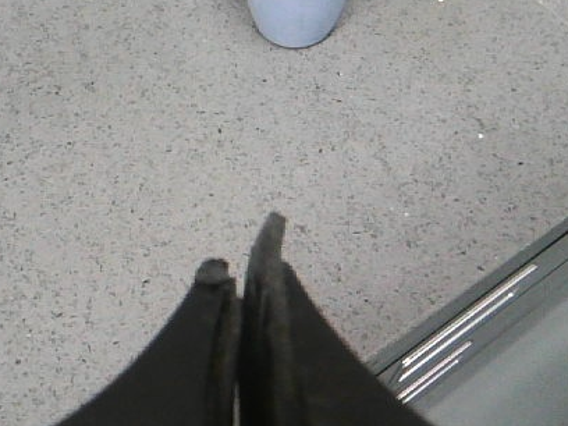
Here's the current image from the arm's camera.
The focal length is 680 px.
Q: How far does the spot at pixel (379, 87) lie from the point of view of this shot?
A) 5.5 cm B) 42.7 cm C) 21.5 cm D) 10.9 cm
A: B) 42.7 cm
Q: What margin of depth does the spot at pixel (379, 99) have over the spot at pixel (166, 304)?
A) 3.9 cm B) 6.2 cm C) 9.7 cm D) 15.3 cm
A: B) 6.2 cm
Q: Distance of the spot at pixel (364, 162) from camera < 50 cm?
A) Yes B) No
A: A) Yes
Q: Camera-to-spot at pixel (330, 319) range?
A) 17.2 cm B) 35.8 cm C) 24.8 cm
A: B) 35.8 cm
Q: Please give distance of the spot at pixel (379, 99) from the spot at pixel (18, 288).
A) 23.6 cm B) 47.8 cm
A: A) 23.6 cm
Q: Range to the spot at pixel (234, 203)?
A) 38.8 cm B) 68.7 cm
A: A) 38.8 cm
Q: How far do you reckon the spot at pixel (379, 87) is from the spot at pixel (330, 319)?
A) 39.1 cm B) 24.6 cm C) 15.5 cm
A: C) 15.5 cm
